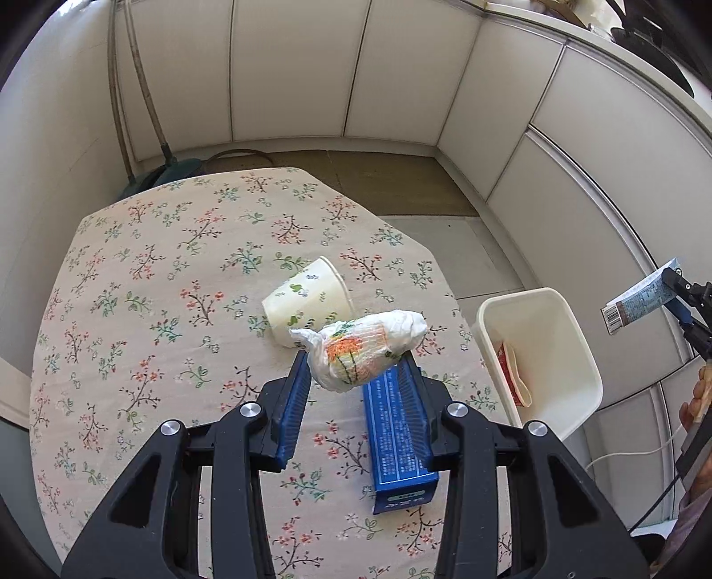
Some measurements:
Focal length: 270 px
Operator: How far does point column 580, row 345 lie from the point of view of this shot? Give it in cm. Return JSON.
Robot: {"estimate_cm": 33.9}
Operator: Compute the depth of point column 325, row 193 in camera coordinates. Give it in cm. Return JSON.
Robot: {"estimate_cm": 41.6}
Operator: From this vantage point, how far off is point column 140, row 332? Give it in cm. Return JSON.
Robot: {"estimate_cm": 23.5}
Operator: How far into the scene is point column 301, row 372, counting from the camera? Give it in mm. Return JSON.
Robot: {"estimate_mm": 104}
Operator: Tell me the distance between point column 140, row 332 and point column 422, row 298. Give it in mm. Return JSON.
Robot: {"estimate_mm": 336}
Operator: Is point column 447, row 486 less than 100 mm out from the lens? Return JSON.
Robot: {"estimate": false}
